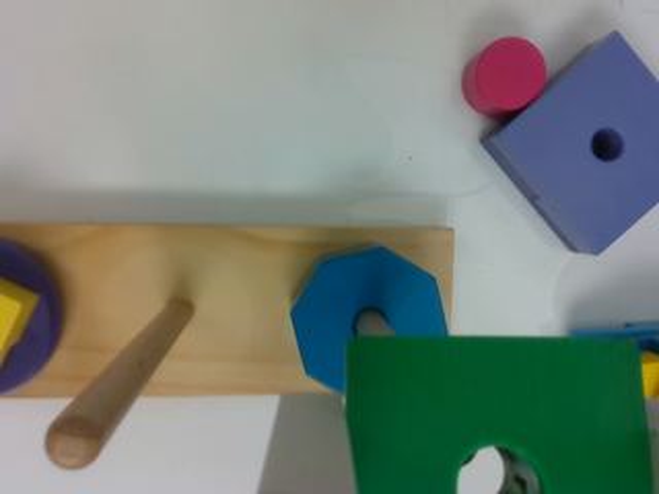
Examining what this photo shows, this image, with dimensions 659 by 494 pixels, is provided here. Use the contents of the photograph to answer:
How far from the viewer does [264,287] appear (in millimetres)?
314

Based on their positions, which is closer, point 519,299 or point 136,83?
point 136,83

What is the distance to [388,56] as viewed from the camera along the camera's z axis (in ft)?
1.068

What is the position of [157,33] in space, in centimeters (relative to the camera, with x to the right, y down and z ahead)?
(-8.6, -10.5, 31.7)

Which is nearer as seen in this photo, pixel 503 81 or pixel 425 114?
pixel 503 81

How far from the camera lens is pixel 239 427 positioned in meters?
0.335

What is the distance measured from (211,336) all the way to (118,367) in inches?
4.59

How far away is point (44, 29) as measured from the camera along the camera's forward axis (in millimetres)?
313

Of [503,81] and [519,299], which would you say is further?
[519,299]

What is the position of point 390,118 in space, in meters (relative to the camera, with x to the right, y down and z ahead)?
(0.031, -0.066, 0.328)

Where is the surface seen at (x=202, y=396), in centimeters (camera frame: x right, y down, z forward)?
(-6.4, 7.5, 31.6)

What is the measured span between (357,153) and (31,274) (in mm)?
166

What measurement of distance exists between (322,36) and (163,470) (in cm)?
24.0

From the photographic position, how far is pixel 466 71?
32.3cm

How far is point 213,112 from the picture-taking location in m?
0.322

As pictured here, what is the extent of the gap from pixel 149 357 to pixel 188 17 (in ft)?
0.596

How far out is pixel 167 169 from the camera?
32.2cm

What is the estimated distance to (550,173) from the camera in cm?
30.9

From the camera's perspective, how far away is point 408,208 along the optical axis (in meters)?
0.333

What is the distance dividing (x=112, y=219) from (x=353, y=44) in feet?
0.497

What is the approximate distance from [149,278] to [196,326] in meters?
0.033
